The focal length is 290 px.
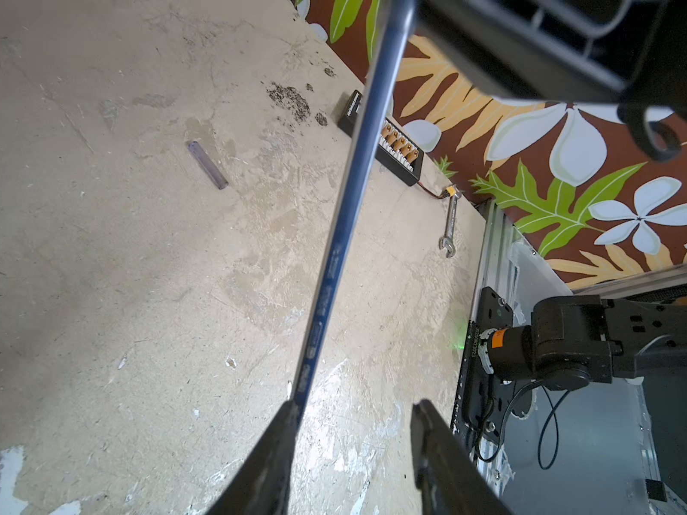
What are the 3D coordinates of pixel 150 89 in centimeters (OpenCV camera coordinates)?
(-18.2, -14.9, 28.0)

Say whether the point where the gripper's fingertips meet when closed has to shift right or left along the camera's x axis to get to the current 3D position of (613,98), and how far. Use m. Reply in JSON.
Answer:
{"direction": "right", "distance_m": 0.064}

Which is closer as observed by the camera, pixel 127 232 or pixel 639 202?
pixel 127 232

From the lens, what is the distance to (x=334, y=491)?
24.9 centimetres

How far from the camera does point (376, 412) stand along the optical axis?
29.3cm

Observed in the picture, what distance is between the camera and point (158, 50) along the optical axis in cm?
29.8

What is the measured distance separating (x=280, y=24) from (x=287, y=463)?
1.619 ft

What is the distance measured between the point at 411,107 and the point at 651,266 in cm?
53.0

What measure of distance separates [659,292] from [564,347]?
0.421 metres

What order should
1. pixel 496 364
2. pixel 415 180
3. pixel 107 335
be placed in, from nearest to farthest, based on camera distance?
1. pixel 107 335
2. pixel 496 364
3. pixel 415 180

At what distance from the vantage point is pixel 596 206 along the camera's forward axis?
492 millimetres

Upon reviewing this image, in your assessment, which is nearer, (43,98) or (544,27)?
(544,27)

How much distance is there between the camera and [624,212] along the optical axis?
47.5cm

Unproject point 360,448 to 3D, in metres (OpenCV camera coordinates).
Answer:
(0.016, 0.168, 0.272)

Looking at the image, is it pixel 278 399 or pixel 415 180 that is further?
pixel 415 180

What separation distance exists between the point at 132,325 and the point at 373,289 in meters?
0.226

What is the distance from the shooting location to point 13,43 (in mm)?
235

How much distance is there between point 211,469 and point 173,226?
177 millimetres

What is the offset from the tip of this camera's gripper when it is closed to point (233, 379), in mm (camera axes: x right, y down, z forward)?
(-92, 42, 142)

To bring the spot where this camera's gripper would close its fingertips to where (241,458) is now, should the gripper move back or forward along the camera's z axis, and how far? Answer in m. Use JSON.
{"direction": "forward", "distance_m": 0.127}

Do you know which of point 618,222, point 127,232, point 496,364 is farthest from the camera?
point 618,222

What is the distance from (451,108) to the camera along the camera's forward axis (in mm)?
497

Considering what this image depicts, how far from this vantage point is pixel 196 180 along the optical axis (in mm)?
274

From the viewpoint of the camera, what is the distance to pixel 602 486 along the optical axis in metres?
0.450

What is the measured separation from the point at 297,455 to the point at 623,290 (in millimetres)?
682

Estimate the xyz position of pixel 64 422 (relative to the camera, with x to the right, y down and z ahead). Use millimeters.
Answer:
(-168, 93, 184)

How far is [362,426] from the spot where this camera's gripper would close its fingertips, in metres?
0.213
